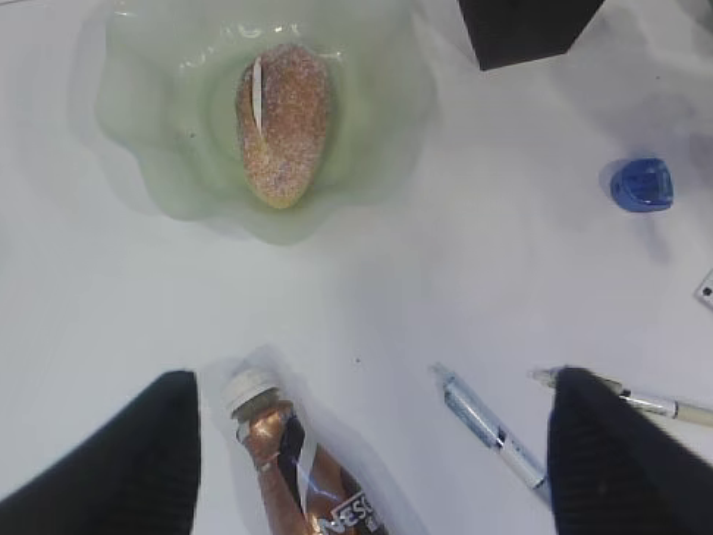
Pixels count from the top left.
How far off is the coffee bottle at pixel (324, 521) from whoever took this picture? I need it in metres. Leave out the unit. 0.401
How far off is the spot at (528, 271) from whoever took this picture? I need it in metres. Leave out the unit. 0.504
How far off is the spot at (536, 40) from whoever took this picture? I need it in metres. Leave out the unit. 0.511
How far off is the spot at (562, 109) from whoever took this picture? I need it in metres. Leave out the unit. 0.537
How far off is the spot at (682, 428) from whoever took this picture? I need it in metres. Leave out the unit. 0.488
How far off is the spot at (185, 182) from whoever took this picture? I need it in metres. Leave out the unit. 0.471
